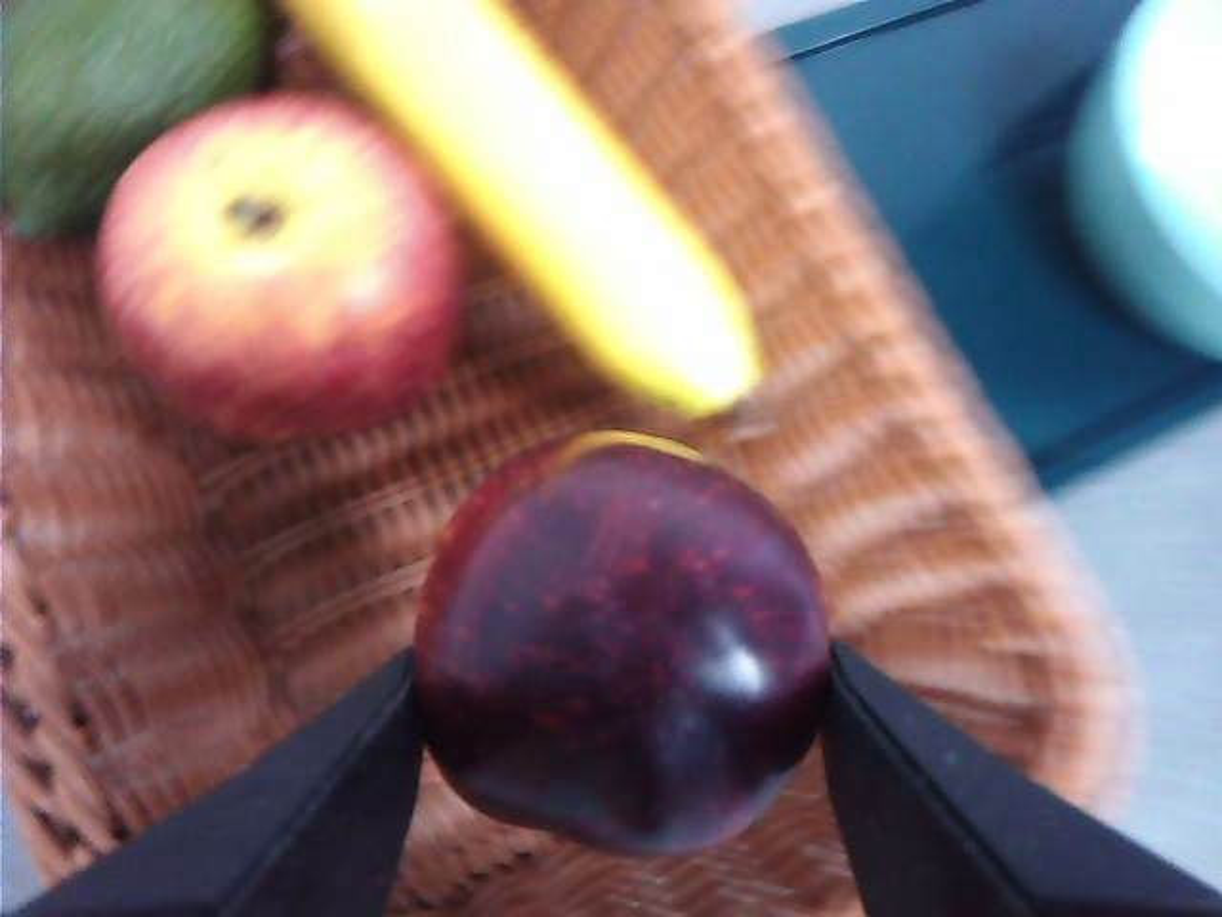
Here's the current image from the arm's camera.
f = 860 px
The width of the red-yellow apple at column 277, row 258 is 6.7 cm.
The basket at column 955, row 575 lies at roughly 19.0 cm from the camera.
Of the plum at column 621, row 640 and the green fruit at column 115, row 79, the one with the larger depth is the green fruit.
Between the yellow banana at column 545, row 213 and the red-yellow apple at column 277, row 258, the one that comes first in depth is the red-yellow apple.
